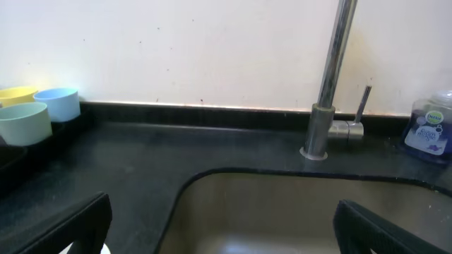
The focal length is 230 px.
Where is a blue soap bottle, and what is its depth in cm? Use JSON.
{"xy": [429, 127], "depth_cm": 38.7}
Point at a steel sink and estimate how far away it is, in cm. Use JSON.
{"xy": [283, 204], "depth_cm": 31.6}
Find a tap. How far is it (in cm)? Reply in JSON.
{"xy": [332, 77], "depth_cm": 35.2}
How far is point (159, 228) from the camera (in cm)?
26.9
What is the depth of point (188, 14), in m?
0.427
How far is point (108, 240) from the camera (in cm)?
25.4
